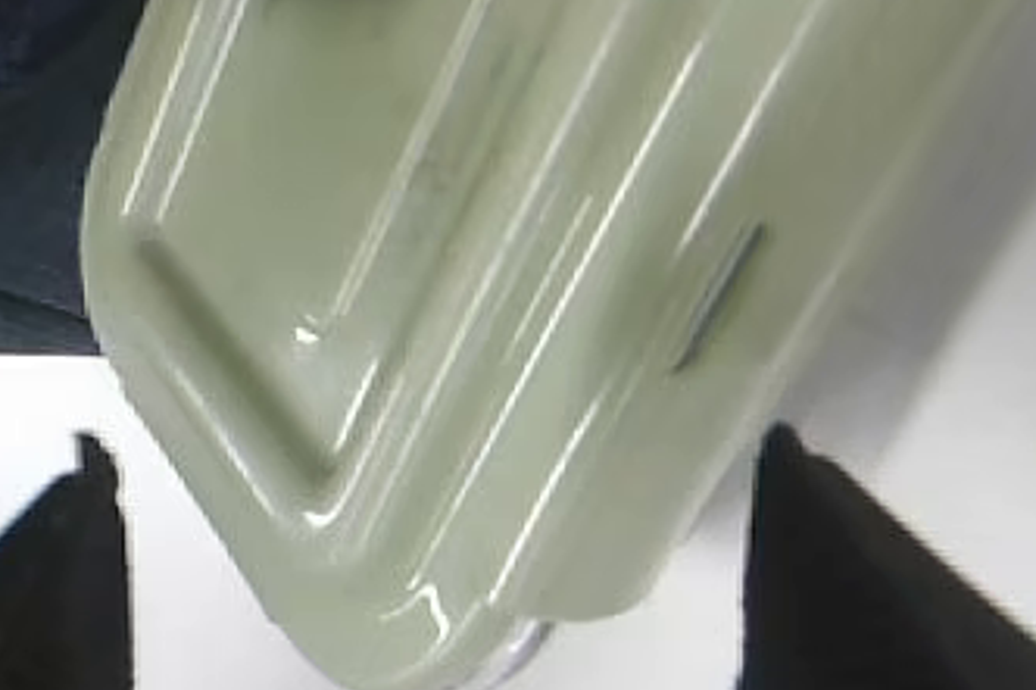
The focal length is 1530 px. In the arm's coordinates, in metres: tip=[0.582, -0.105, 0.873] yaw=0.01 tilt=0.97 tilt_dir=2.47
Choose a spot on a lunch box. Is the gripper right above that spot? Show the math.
Lunch box: pixel (569, 104)
Where the gripper would land: (995, 502)
Gap right in the picture ≈ -0.009 m
Gap up in the picture ≈ 0.041 m
Picture right, in the arm's axes = (cos(yaw), sin(yaw)) = (cos(0.01), sin(0.01)) = (1.000, 0.010)
Picture up, in the arm's axes = (-sin(yaw), cos(yaw)) = (-0.010, 1.000)
Move = gap right × picture right + gap up × picture up = -0.009 × (1.000, 0.010) + 0.041 × (-0.010, 1.000) = (-0.009, 0.041) m
Target = tip + move = (0.582, -0.105) + (-0.009, 0.041) = (0.573, -0.064) m
Distance to move = √((-0.009)² + 0.041²) = 0.042 m
Lined up (within 0.02 m)? 0.042 ≥ 0.02, so no
